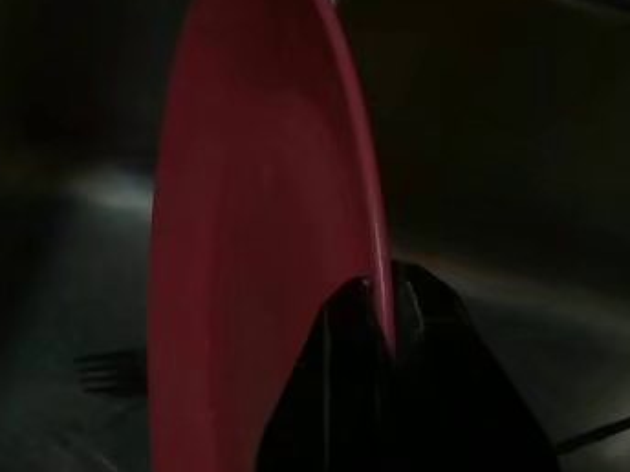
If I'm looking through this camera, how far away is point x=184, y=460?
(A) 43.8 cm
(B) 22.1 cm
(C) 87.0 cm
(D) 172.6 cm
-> (B) 22.1 cm
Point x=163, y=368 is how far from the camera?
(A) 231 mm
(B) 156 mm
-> (A) 231 mm
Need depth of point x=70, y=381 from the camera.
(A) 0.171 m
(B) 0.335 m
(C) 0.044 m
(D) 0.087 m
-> (B) 0.335 m
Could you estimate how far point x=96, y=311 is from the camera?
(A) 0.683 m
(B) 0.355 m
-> (B) 0.355 m
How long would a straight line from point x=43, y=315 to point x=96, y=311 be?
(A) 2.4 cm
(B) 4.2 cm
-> (A) 2.4 cm
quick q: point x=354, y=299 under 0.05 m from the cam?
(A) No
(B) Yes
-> (A) No
